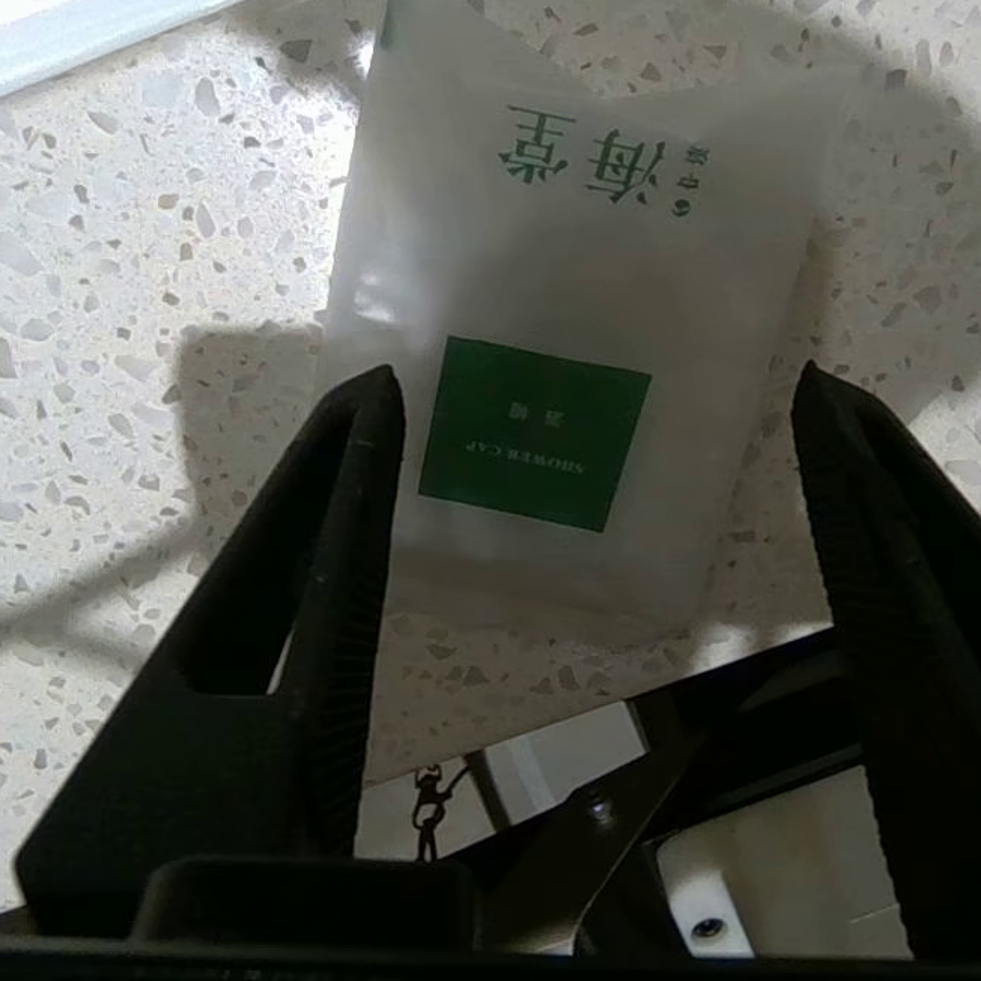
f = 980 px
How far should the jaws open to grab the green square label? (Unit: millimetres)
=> 29
